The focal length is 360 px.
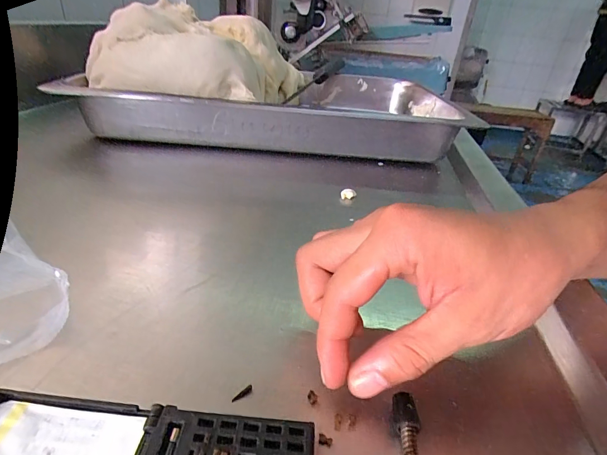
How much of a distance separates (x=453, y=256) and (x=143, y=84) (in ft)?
1.26

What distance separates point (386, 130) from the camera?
443 mm

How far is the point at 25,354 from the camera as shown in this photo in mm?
177

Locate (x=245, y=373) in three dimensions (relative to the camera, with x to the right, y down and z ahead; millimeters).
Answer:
(-30, 75, 185)

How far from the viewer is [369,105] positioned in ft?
2.38

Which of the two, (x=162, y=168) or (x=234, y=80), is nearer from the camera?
(x=234, y=80)

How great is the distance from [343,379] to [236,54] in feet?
1.23

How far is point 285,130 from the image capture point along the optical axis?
1.451 ft

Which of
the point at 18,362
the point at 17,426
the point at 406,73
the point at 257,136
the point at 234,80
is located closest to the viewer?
the point at 17,426

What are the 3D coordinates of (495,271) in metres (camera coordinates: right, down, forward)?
(0.078, 0.018, 0.147)

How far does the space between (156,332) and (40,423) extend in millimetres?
62

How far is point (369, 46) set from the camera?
916mm

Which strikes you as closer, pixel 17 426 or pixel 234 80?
pixel 17 426

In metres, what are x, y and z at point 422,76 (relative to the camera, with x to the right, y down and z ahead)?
(0.329, -0.421, 1.000)

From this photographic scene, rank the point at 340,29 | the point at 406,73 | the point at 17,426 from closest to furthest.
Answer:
the point at 17,426 < the point at 340,29 < the point at 406,73

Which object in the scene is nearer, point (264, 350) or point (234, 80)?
point (264, 350)

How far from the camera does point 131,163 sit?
459 mm

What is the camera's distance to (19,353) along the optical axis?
6.99 inches

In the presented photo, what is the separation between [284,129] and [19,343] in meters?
0.34

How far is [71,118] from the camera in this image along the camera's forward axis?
0.44 meters

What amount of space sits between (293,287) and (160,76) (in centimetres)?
31.5

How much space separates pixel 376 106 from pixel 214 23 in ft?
1.16

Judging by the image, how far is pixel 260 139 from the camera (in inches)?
17.92
